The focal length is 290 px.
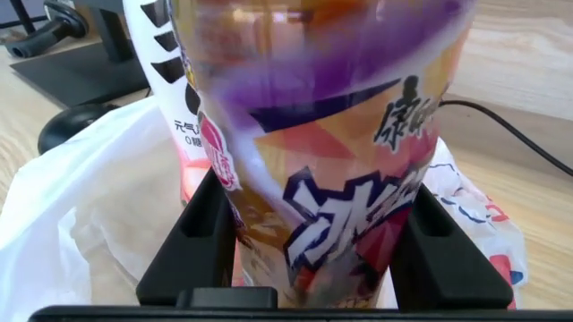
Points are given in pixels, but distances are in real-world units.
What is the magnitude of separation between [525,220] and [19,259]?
1.051 feet

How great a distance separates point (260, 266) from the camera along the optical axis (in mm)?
91

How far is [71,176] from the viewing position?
0.15m

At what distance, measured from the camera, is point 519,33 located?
0.33 meters

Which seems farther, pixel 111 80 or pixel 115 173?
pixel 111 80

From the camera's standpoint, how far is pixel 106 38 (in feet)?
1.52

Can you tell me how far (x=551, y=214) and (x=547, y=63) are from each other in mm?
202

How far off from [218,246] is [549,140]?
15.19 inches

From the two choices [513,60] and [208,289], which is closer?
[208,289]

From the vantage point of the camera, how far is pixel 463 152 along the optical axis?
296 mm

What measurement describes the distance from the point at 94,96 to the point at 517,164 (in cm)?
49.9

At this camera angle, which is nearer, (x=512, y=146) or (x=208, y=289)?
(x=208, y=289)

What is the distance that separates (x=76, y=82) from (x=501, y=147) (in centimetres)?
55.0

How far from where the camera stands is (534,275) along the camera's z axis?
0.632 ft

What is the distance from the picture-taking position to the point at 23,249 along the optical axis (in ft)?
0.42

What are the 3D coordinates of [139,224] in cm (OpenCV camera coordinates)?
(-9.8, 4.2, 19.5)

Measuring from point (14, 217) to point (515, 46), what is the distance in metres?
0.47

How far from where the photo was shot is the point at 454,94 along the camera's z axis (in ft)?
1.31

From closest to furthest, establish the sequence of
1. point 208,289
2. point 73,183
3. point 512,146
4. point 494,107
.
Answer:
point 208,289, point 73,183, point 512,146, point 494,107

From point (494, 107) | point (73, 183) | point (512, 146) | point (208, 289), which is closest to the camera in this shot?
point (208, 289)

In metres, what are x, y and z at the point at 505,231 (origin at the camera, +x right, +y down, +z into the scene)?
(0.131, 0.042, 0.173)

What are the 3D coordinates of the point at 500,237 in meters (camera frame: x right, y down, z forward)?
(0.122, 0.044, 0.166)
